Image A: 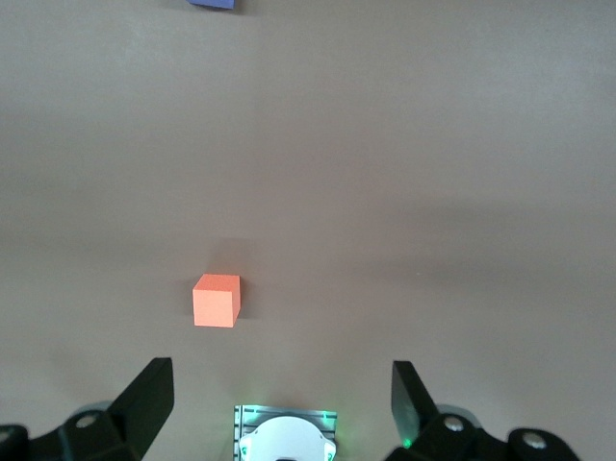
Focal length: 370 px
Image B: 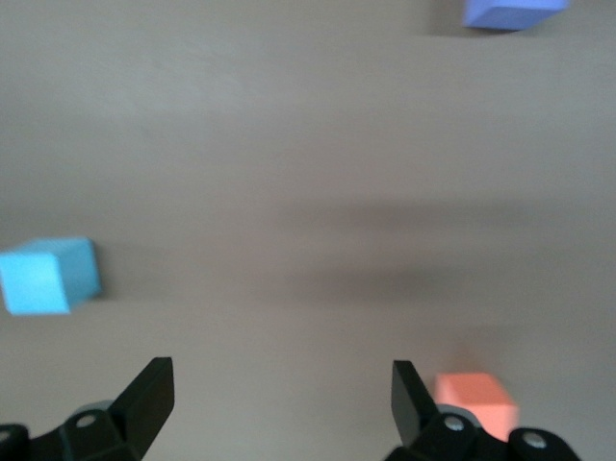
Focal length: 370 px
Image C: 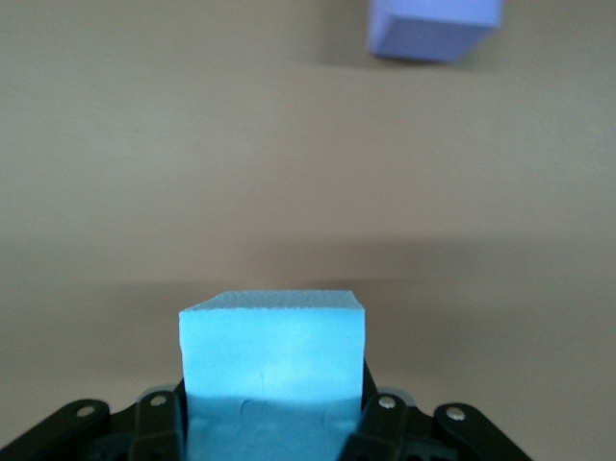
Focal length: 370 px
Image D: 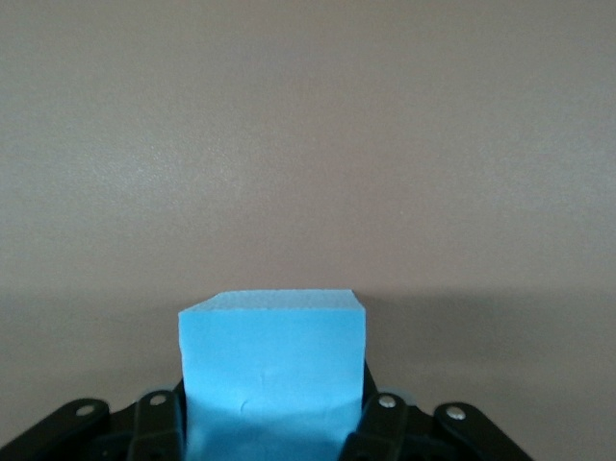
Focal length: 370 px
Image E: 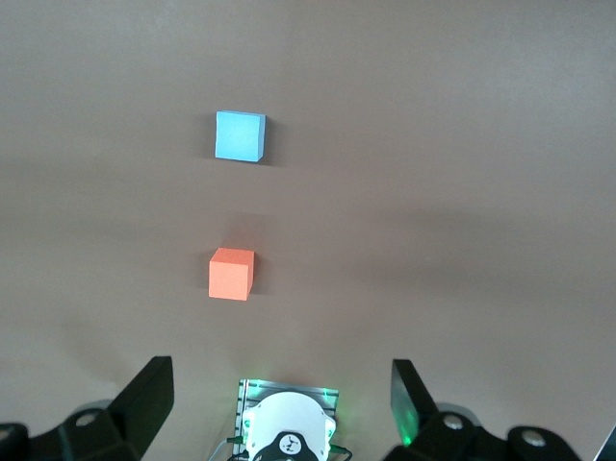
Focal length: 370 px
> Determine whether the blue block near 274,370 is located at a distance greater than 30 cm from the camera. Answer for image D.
No.
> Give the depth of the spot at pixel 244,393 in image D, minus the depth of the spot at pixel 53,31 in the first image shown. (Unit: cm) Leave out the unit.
-38.7
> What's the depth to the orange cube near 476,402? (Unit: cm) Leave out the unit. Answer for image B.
41.2
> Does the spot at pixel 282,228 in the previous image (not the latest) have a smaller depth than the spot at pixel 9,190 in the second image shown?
Yes.
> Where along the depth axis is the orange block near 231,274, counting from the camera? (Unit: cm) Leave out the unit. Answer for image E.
58.1
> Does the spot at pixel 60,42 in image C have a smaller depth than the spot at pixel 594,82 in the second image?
Yes.
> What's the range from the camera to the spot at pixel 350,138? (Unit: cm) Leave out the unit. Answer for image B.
39.1
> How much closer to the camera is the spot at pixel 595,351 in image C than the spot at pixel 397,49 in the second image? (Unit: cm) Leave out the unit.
7.8
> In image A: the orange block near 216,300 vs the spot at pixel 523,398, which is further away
spot at pixel 523,398
